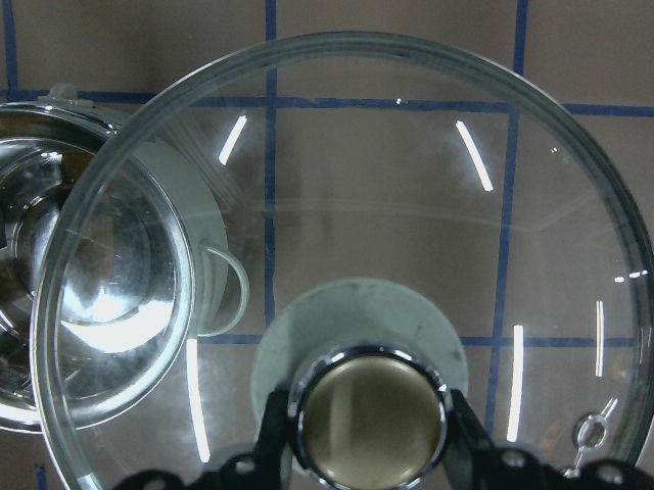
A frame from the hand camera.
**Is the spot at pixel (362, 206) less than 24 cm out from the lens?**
No

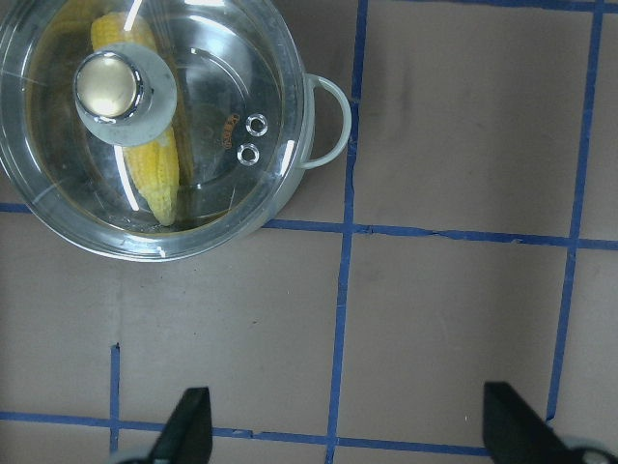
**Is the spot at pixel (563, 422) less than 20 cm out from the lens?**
No

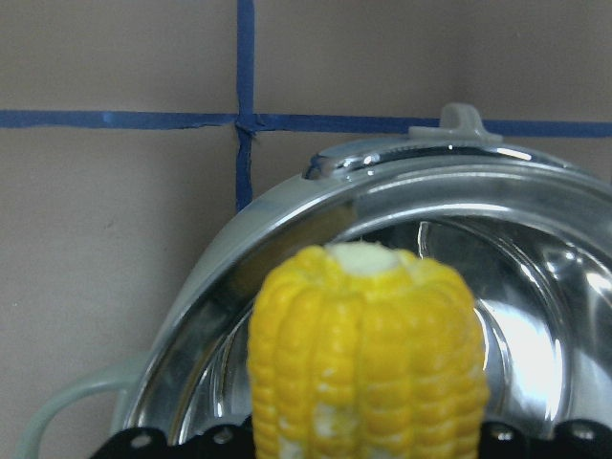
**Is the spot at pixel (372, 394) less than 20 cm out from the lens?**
Yes

